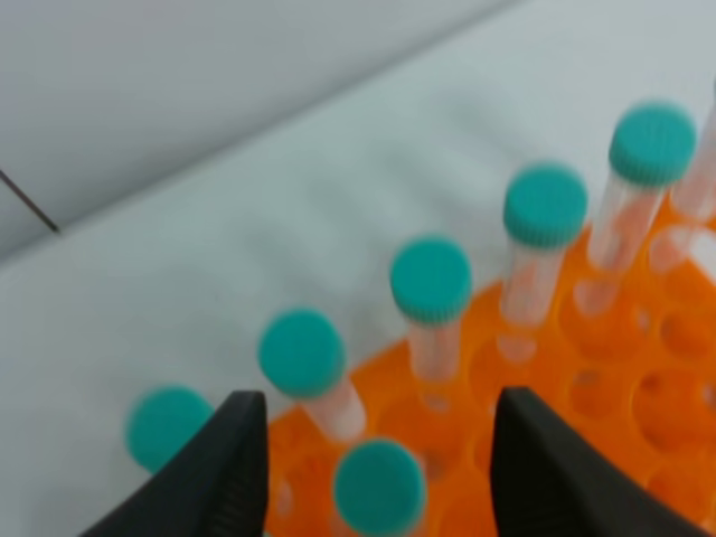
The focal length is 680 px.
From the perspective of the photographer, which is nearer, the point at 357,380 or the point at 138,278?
the point at 357,380

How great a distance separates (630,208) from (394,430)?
99mm

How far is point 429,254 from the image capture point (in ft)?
0.55

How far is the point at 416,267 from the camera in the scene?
168 mm

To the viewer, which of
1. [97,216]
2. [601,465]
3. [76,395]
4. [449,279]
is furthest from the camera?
[97,216]

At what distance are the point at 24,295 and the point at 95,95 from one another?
98 mm

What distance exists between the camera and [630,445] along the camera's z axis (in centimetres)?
20.9

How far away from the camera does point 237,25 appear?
30.6 centimetres

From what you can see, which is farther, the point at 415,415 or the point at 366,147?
the point at 366,147

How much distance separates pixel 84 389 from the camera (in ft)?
0.94

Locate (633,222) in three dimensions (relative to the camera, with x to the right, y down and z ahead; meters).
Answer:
(0.082, -0.015, 0.209)

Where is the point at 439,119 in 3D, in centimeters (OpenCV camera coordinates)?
(3.7, -7.7, 34.0)

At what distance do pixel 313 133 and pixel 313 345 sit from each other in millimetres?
208

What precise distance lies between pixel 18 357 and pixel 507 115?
0.25 meters

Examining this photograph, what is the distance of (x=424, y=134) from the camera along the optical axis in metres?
0.34

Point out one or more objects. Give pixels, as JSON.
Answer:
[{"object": "test tube", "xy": [380, 488]}]

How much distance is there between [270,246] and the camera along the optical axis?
315 millimetres

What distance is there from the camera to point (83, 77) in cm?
28.9
